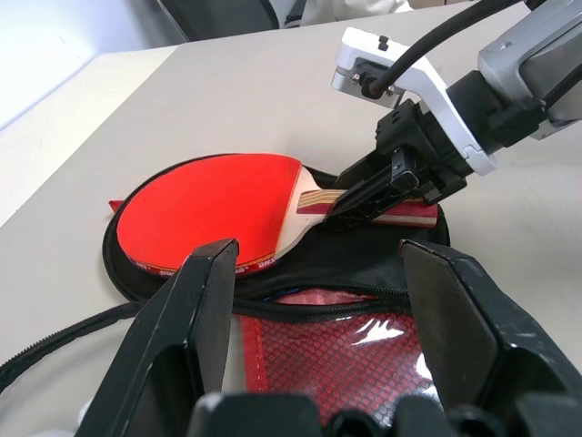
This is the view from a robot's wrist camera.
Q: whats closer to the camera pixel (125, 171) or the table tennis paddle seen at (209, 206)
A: The closer one is the table tennis paddle seen at (209, 206).
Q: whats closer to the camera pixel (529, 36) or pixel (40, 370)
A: The closer one is pixel (529, 36).
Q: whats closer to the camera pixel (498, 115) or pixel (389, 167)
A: The closer one is pixel (498, 115).
